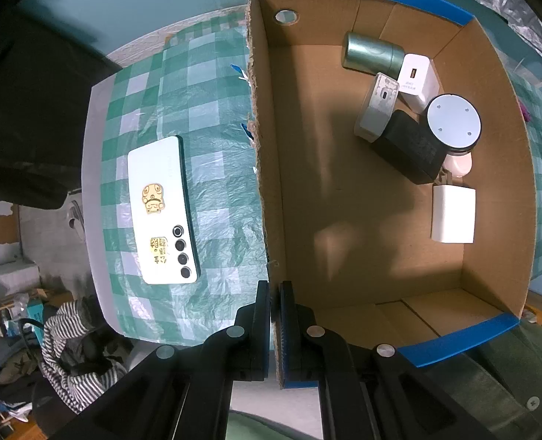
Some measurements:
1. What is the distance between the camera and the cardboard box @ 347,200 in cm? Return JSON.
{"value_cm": 20.7}
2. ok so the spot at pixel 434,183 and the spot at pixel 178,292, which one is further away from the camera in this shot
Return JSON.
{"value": "spot at pixel 178,292"}
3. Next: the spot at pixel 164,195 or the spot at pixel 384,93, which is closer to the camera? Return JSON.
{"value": "spot at pixel 384,93"}
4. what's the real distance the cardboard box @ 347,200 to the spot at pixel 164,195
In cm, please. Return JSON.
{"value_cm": 18.6}
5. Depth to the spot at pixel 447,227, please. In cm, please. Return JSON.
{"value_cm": 17.2}
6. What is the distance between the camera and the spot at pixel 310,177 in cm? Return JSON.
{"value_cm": 20.9}
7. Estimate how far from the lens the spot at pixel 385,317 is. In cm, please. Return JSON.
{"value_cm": 17.5}
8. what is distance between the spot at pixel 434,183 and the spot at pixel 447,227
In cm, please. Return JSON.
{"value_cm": 5.3}
